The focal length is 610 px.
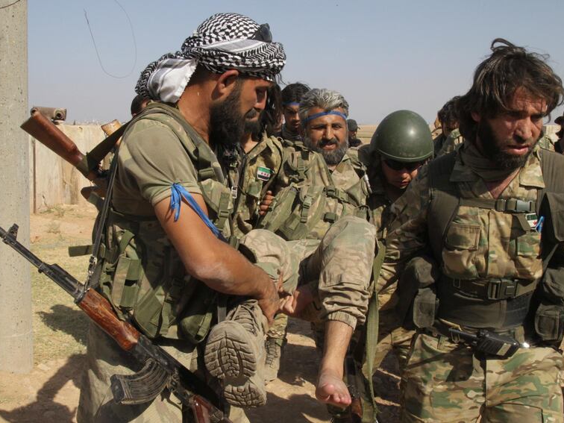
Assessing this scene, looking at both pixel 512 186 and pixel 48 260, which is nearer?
pixel 512 186

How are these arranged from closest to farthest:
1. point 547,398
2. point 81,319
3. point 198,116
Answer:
point 198,116 < point 547,398 < point 81,319

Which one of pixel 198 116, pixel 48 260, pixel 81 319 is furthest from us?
pixel 48 260

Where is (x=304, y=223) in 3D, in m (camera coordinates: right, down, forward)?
(0.16, 0.09, 4.47)

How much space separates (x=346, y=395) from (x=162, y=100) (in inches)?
60.3

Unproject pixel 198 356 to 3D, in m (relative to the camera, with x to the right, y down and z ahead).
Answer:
(-0.38, 0.66, 2.76)

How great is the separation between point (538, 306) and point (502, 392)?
0.53m

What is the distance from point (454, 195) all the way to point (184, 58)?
1.68m

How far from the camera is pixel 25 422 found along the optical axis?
446cm

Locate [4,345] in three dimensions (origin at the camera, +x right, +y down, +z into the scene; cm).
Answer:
(-228, 109, 496)

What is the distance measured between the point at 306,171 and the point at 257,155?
0.51 m

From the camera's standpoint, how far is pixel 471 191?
3.37m

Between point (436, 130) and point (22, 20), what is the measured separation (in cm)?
830

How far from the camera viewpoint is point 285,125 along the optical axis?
7.20 m

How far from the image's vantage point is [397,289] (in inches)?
147

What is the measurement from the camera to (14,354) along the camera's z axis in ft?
16.4

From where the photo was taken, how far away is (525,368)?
3.28 m

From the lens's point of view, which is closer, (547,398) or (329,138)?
(547,398)

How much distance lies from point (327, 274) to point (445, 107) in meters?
5.48

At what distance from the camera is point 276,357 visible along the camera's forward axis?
223 inches

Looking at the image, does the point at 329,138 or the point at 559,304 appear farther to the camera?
the point at 329,138

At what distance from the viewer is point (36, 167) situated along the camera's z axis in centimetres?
1305

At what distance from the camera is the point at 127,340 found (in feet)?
8.18
